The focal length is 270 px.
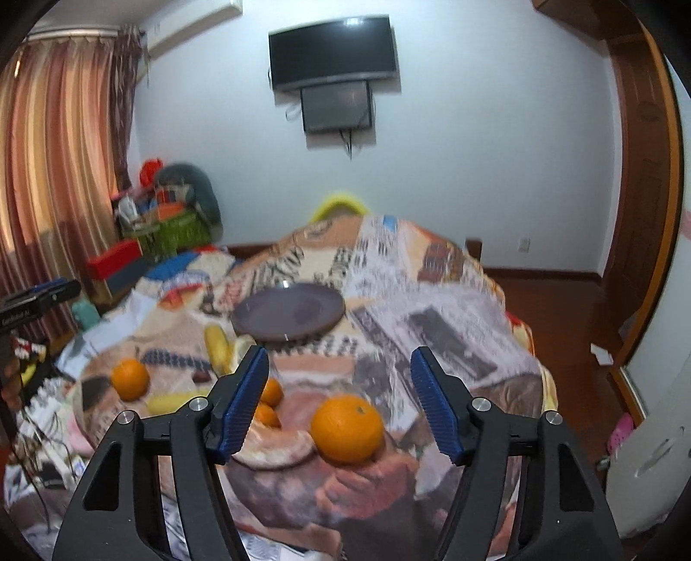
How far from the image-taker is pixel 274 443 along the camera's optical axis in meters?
0.210

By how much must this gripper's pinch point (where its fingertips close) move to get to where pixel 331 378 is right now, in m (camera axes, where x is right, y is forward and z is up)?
(-0.009, 0.183, -0.076)

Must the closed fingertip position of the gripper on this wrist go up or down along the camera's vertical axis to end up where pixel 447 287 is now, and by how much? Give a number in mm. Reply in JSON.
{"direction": "up", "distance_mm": 34}

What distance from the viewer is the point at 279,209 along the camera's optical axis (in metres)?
1.680

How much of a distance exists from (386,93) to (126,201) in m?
1.918

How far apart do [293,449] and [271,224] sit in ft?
5.537

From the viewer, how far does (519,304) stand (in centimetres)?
137.3

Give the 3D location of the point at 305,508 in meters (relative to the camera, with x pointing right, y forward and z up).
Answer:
(-0.028, 0.166, -0.188)

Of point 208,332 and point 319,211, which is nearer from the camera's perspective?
point 208,332

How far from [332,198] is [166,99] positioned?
1578mm

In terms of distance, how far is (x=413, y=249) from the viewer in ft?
2.304

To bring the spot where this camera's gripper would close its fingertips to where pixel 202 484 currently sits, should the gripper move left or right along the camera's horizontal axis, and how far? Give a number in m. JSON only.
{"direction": "left", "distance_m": 0.031}

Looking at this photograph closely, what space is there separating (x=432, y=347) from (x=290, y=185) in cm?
148.9

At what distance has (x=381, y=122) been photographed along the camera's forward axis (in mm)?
1314

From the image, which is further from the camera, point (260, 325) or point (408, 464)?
point (260, 325)

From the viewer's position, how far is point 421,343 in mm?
373

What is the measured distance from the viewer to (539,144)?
1.140 metres

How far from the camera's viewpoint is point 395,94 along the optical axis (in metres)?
1.209

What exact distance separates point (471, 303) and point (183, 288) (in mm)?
628

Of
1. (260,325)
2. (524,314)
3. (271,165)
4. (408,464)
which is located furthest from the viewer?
(271,165)

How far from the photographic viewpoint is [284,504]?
6.65 inches

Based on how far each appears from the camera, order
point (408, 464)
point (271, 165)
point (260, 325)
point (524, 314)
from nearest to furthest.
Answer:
point (408, 464), point (260, 325), point (524, 314), point (271, 165)

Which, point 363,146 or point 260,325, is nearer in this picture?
point 260,325

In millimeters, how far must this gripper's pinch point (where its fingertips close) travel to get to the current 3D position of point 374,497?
158

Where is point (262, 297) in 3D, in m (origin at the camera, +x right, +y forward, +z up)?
(-0.144, 0.495, -0.022)

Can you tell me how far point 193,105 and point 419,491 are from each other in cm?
219.8

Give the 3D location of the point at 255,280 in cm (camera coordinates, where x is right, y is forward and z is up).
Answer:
(-18.3, 57.2, 1.2)
